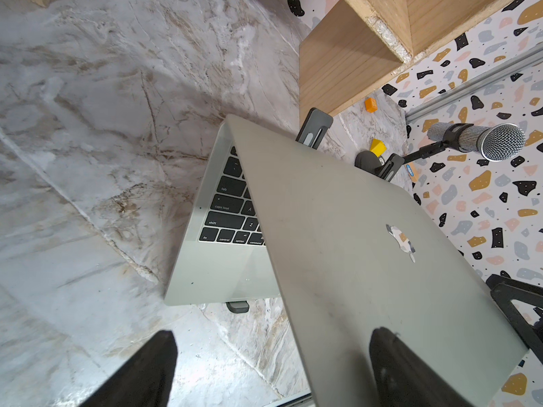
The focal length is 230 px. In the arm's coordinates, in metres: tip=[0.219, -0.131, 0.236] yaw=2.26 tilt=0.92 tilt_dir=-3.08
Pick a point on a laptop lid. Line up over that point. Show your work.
Laptop lid: pixel (345, 226)
Where the gripper would land: (275, 341)
Offset right in the picture ≈ 0.081 m
Offset up in the picture ≈ 0.056 m
Picture right, in the arm's axes = (cos(yaw), sin(yaw)) = (cos(2.26), sin(2.26)) = (-0.636, 0.772)
Picture up, in the arm's axes = (-sin(yaw), cos(yaw)) = (-0.772, -0.636)
Move = offset right × picture right + offset up × picture up = 0.081 × (-0.636, 0.772) + 0.056 × (-0.772, -0.636) = (-0.095, 0.027) m
Target = tip + move = (0.219, -0.131) + (-0.095, 0.027) = (0.124, -0.104) m
Length of the move = √((-0.095)² + 0.027²) = 0.099 m
Lined up to begin with (within 0.02 m)? 0.099 ≥ 0.02, so no
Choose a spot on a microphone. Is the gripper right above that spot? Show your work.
Microphone: pixel (497, 141)
Where the gripper would land: (275, 341)
Offset right in the picture ≈ 0.384 m
Offset up in the picture ≈ 0.200 m
Picture right, in the arm's axes = (cos(yaw), sin(yaw)) = (cos(2.26), sin(2.26)) = (-0.636, 0.772)
Picture up, in the arm's axes = (-sin(yaw), cos(yaw)) = (-0.772, -0.636)
Move = offset right × picture right + offset up × picture up = 0.384 × (-0.636, 0.772) + 0.200 × (-0.772, -0.636) = (-0.399, 0.169) m
Target = tip + move = (0.219, -0.131) + (-0.399, 0.169) = (-0.180, 0.038) m
Length of the move = √((-0.399)² + 0.169²) = 0.433 m
Lined up (within 0.02 m)? 0.433 ≥ 0.02, so no
